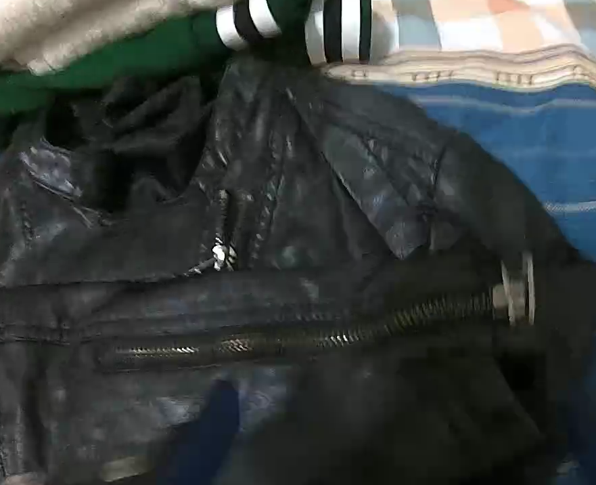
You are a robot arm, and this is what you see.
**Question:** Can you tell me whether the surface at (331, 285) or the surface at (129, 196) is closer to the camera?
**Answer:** surface at (331, 285)

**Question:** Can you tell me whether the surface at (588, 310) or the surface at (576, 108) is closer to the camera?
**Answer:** surface at (588, 310)

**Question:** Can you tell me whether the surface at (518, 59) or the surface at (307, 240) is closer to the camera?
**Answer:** surface at (307, 240)

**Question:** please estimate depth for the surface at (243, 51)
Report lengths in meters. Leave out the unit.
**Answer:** 0.211

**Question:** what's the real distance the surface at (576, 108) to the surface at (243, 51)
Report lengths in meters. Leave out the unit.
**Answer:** 0.184

